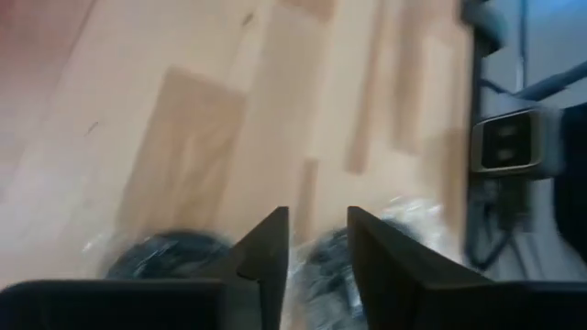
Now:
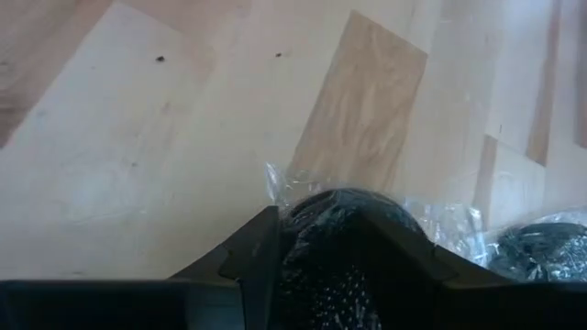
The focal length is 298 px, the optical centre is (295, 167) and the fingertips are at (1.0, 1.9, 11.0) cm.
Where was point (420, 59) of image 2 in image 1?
[239, 101]
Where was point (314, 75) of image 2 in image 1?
[131, 138]
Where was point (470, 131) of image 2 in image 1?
[291, 159]
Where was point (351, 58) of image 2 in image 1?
[169, 115]
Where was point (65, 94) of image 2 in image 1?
out of view
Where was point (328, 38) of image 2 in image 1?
[144, 101]
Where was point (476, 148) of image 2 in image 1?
[297, 175]
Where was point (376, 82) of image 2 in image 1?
[195, 133]
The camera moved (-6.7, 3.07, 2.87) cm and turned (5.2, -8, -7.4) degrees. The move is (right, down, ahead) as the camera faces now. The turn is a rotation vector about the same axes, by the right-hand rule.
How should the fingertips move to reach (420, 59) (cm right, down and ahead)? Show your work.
In image 1: (239, 101)
Lens distortion: small
With the camera's turn undone = (239, 101) rotated by (-5.2, 8, 7.4) degrees = (289, 126)
Parallax in x = 289 − 420 = -131 px
Pixels from centre = 289 − 295 = -6 px
Depth = (focal length × move right − pixels from centre × move ahead) / parallax = (298 × (-6.7) − (-6) × 2.87) / (-131) = (-1996.6 − (-17.22)) / (-131) = -1979.38 / (-131) = 15.1 cm
Right of the camera = (x − centre x) × depth / focal length = (420 − 295) × 15.1 / 298 = 6.3 cm
Down from the camera = (y − centre y) × depth / focal length = (59 − 167) × 15.1 / 298 = -5.5 cm
Offset = (right, down, depth) − fingertips = (6.3, -5.5, 15.1) − (1.0, 1.9, 11.0) = (5.3, -7.4, 4.1) cm
Between the fingers? no
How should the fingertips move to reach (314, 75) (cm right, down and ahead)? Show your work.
In image 1: (131, 138)
Lens distortion: small
With the camera's turn undone = (131, 138) rotated by (-5.2, 8, 7.4) degrees = (185, 149)
Parallax in x = 185 − 314 = -129 px
Pixels from centre = 185 − 295 = -110 px
Depth = (focal length × move right − pixels from centre × move ahead) / parallax = (298 × (-6.7) − (-110) × 2.87) / (-129) = (-1996.6 − (-315.7)) / (-129) = -1680.9 / (-129) = 13.0 cm
Right of the camera = (x − centre x) × depth / focal length = (314 − 295) × 13.0 / 298 = 0.8 cm
Down from the camera = (y − centre y) × depth / focal length = (75 − 167) × 13.0 / 298 = -4.0 cm
Offset = (right, down, depth) − fingertips = (0.8, -4.0, 13.0) − (1.0, 1.9, 11.0) = (-0.2, -5.9, 2.0) cm
Between the fingers? no
